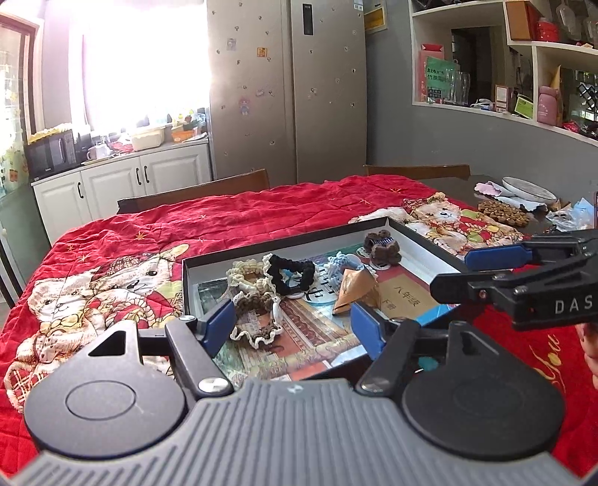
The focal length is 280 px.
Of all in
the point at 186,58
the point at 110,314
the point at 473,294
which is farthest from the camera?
the point at 186,58

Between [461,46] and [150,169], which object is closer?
[150,169]

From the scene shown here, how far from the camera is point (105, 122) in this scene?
5.480 feet

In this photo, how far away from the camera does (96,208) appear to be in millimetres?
1503

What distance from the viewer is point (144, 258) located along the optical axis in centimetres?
40.6

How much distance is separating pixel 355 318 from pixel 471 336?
0.208ft

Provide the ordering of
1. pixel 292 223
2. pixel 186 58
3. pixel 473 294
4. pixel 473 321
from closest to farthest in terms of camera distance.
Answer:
pixel 473 294 → pixel 473 321 → pixel 292 223 → pixel 186 58

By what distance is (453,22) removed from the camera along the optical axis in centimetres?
93.7

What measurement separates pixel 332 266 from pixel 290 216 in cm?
22.8

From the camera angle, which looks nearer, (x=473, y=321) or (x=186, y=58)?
(x=473, y=321)

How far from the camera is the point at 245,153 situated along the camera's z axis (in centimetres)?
139.6

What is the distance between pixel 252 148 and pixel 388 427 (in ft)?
4.804

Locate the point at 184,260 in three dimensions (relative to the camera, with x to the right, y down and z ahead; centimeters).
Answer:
(-14.0, 2.9, 32.9)

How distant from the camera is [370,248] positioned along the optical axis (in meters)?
0.381

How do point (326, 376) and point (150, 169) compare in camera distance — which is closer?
point (326, 376)

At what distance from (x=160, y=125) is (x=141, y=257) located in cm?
164.2

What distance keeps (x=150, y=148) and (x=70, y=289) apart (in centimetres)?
155.5

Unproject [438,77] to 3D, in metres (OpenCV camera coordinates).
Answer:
(0.684, -0.767, 1.049)

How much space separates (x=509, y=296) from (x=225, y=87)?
56.35 inches

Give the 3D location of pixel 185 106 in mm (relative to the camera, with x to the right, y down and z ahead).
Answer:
(-804, -947, 1742)

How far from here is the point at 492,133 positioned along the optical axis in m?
0.861

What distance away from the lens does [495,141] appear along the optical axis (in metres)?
0.856

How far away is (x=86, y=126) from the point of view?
144.5 centimetres
